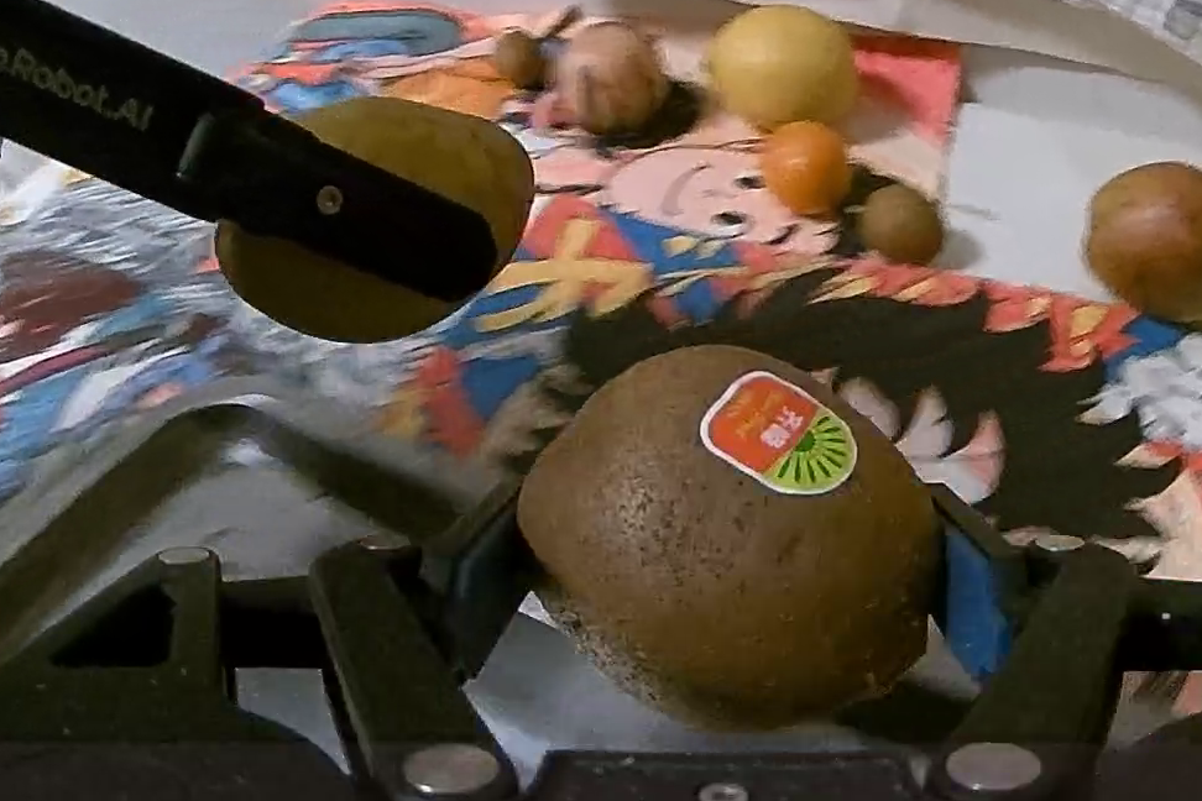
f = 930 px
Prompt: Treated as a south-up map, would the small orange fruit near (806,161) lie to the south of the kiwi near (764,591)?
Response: Yes

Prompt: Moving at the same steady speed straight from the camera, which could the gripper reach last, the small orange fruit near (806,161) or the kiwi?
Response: The small orange fruit

